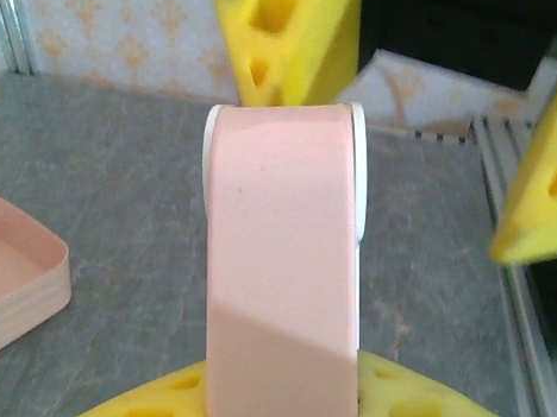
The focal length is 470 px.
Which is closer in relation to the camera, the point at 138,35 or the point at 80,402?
the point at 80,402

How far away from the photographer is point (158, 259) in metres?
0.391

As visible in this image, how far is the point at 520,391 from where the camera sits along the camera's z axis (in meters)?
0.299

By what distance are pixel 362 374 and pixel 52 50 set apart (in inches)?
33.44

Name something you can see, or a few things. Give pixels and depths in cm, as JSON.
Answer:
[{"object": "pink tray", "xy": [39, 280], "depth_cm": 30.6}]

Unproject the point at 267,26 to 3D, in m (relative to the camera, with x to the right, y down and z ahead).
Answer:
(-0.003, -0.044, 0.114)

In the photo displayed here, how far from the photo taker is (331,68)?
0.419 ft

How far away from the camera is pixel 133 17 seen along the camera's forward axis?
28.00 inches

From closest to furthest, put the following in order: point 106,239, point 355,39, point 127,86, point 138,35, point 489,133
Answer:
1. point 355,39
2. point 106,239
3. point 489,133
4. point 138,35
5. point 127,86

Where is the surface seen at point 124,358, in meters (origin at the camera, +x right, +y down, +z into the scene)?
(-0.102, 0.099, 0.310)

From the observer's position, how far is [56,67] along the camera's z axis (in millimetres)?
794

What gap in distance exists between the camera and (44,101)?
0.647m

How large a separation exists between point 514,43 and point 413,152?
443 mm

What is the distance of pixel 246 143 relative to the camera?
7.1 centimetres

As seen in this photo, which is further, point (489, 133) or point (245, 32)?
point (489, 133)

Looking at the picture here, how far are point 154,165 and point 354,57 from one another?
1.325 feet

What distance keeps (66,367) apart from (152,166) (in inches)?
10.25

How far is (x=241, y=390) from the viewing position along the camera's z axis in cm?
6.7
